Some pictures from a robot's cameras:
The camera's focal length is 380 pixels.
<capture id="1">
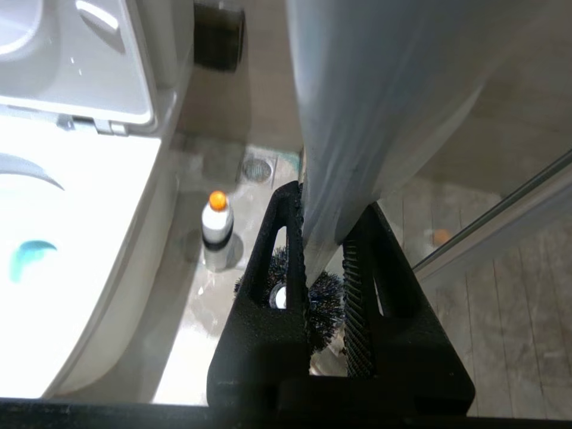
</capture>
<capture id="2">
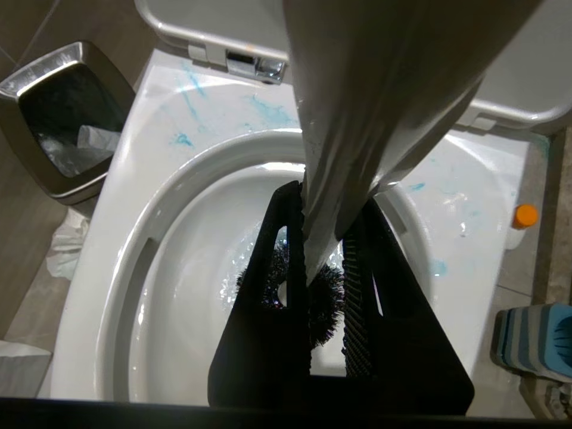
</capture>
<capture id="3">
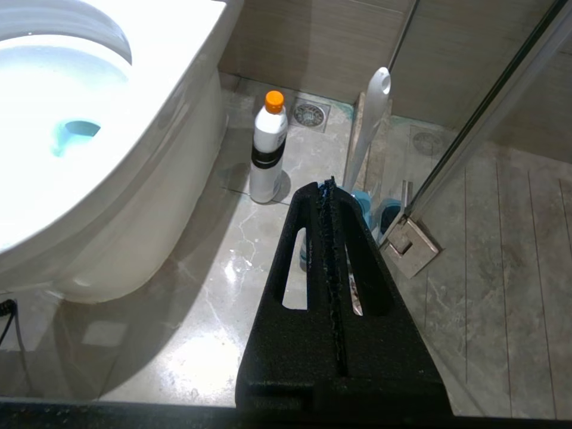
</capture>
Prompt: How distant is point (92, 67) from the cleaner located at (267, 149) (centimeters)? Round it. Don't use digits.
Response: thirty centimetres

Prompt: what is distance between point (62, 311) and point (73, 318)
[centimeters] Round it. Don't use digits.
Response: three centimetres

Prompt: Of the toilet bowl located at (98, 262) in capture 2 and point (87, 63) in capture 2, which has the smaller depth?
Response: the toilet bowl located at (98, 262) in capture 2

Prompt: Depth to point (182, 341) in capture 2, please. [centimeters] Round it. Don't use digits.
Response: forty-five centimetres

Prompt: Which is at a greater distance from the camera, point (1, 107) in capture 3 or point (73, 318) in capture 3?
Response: point (73, 318) in capture 3

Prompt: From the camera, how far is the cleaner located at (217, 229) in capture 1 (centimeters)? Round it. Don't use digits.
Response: seventy-two centimetres

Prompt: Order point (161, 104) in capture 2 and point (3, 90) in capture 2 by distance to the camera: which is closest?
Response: point (161, 104) in capture 2

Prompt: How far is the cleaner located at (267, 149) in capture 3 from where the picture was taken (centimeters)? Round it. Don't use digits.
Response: seventy centimetres

